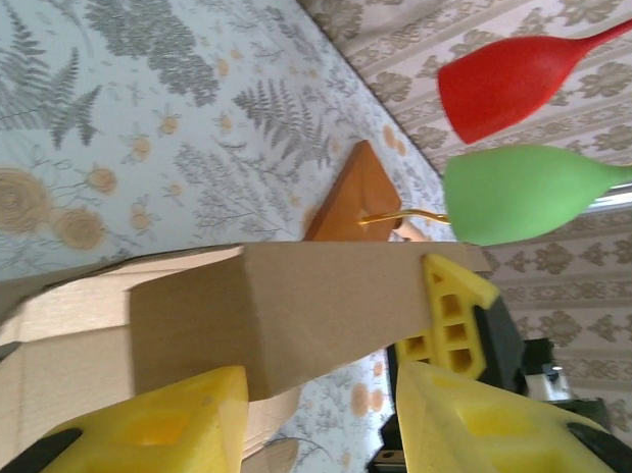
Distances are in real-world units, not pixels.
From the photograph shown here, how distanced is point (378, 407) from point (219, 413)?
1.602ft

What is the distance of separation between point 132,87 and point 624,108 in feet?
2.214

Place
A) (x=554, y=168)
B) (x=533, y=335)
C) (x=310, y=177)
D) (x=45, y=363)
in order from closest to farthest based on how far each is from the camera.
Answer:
(x=45, y=363) → (x=554, y=168) → (x=310, y=177) → (x=533, y=335)

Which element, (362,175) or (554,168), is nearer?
(554,168)

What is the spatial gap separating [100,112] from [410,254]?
24.8 cm

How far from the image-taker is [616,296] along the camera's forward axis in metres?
0.692

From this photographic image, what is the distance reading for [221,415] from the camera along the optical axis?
72 mm

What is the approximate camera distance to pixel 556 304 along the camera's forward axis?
74.6cm

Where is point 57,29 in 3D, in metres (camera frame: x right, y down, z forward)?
(-0.179, -0.144, 0.273)

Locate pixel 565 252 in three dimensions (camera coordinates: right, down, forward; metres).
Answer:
(0.491, 0.031, 0.778)

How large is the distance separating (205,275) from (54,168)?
221mm

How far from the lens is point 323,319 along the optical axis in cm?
11.2

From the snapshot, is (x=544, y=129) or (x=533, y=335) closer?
(x=544, y=129)

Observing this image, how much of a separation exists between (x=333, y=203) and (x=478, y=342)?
32.0 cm

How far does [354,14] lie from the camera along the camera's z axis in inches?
20.71

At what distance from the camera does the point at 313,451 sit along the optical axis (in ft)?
1.338

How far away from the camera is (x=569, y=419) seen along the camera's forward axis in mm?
64

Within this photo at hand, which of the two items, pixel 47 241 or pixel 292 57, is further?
pixel 292 57

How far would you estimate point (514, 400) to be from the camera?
0.071 meters

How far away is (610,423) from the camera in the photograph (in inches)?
6.68

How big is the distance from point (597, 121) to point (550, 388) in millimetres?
571

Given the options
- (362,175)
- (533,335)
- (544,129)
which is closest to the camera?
(362,175)

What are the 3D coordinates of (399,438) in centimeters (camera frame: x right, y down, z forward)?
(4.1, 10.0, 19.5)
